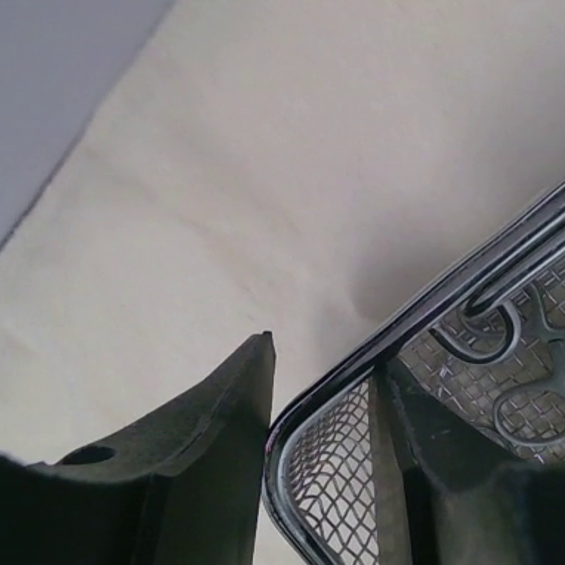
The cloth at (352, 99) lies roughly 83 millimetres from the fingertips.
